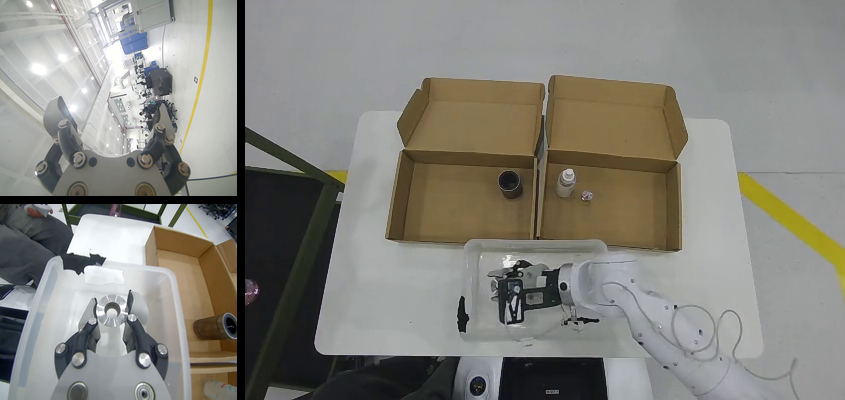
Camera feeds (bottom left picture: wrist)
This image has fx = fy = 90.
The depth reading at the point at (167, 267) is 27.2 centimeters.
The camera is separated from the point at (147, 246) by 27.1 centimeters.
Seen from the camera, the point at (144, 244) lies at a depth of 30.7 centimeters.
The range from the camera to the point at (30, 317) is 9.9 centimeters.
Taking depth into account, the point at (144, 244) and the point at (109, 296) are 28.9 centimeters apart.
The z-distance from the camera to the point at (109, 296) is 11.6 centimeters.
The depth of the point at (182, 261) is 28.8 centimeters.
